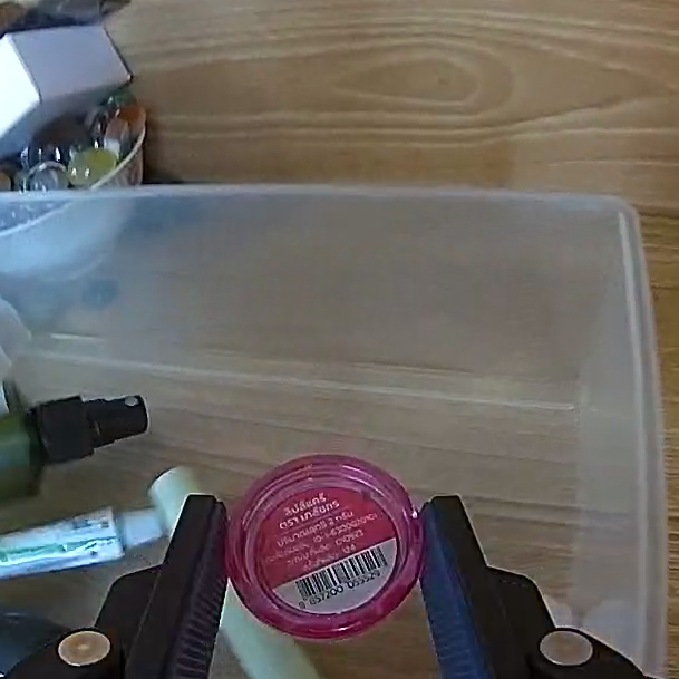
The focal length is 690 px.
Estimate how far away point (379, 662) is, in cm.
17.2
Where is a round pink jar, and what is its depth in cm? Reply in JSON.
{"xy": [327, 537], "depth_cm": 11.8}
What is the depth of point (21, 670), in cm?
7.1
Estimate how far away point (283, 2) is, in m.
0.268
